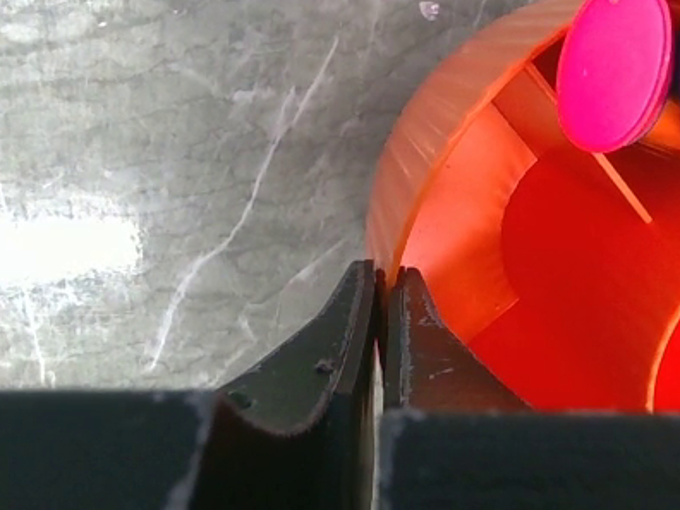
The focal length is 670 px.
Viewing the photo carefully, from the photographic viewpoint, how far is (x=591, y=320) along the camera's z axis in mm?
148

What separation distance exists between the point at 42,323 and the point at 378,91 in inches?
5.37

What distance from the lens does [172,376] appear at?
0.834 ft

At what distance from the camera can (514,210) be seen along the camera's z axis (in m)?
0.20

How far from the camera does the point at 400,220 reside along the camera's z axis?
0.442 feet

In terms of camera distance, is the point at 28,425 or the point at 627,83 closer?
the point at 28,425

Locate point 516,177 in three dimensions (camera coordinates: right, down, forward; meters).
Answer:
(0.053, -0.023, 0.198)

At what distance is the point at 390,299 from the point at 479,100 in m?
0.04

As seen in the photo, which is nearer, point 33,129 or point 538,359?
point 538,359

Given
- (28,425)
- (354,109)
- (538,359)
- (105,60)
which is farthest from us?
(354,109)

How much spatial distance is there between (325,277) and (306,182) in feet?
0.12

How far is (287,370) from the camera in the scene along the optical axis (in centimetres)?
8.9

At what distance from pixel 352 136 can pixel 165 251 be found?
0.245ft

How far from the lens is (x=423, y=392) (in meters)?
0.08

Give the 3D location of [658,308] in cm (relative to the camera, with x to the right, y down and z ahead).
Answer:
(6.0, 1.0, 12.1)

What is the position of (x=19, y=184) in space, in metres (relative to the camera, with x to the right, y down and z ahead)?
(-0.098, -0.022, 0.218)

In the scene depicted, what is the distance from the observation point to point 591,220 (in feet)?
0.51

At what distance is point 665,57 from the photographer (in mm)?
105

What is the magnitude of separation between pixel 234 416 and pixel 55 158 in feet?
0.65

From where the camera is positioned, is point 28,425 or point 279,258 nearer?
point 28,425

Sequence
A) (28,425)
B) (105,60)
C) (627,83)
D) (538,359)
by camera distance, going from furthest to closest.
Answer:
(105,60) > (538,359) > (627,83) > (28,425)

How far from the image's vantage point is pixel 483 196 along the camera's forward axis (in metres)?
0.20
